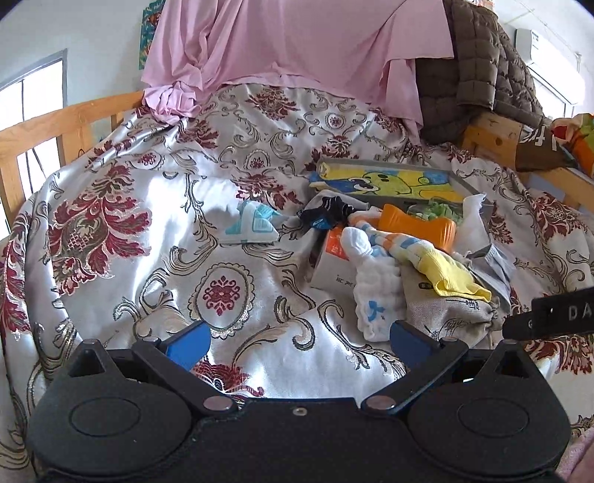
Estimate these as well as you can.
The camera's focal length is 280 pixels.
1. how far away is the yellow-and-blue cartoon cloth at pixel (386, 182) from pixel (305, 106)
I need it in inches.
I get 14.8 in.
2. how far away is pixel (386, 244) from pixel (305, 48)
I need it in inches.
I get 42.4 in.
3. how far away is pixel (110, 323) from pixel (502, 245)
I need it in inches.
I get 24.1 in.
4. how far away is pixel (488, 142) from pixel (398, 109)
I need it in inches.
I get 13.2 in.
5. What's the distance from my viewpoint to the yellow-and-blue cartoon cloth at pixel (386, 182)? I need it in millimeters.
Depth: 620 mm.
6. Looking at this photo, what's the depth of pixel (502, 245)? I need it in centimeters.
Depth: 43.2 cm.
